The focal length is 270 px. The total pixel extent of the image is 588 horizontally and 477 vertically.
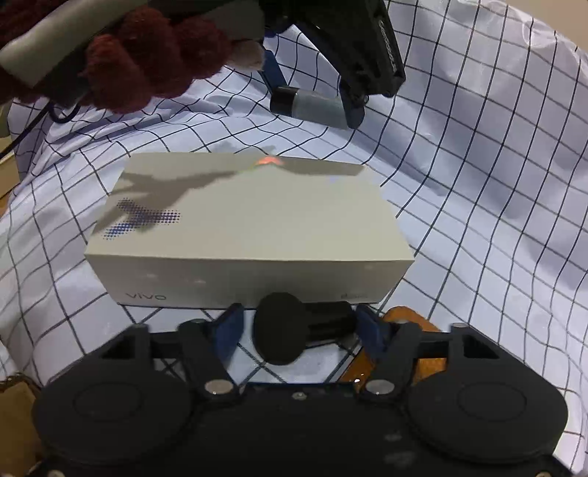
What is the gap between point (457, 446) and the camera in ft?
0.109

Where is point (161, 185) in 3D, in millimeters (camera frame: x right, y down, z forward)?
(-80, -32, 140)

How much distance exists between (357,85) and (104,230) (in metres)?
0.151

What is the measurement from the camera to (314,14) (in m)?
0.089

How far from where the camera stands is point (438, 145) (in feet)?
0.873

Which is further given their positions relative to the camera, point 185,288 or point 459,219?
point 459,219

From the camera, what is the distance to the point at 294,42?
0.873 feet

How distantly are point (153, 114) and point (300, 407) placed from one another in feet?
1.184

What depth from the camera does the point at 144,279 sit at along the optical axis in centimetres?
12.2

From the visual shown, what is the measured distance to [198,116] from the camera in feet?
0.988

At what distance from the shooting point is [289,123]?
33.1cm

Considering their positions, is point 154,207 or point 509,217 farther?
point 509,217

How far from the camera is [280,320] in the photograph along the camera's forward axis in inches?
4.86

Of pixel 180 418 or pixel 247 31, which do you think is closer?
pixel 180 418

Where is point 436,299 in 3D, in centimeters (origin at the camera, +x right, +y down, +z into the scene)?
(10.2, 4.3, 18.8)

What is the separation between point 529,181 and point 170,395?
0.339m

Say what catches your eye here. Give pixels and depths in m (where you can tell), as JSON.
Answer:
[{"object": "light grey rectangular cardboard box", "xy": [254, 220], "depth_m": 0.136}, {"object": "glossy orange case", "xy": [431, 367]}]

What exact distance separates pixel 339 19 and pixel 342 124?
0.097 m
